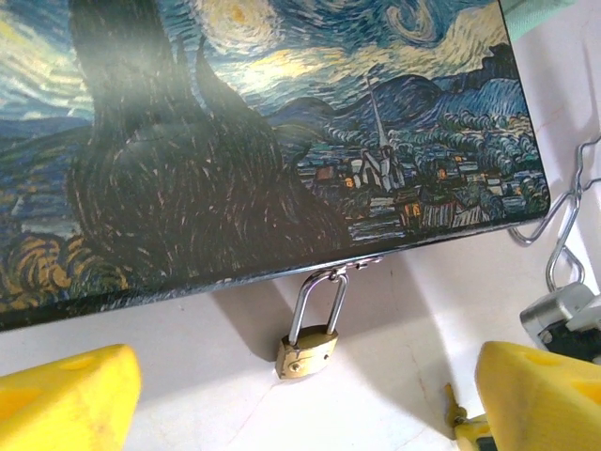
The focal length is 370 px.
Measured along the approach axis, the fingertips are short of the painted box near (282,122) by 6.0 centimetres.
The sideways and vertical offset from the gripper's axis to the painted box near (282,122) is 0.8 centimetres to the left and 4.9 centimetres up.
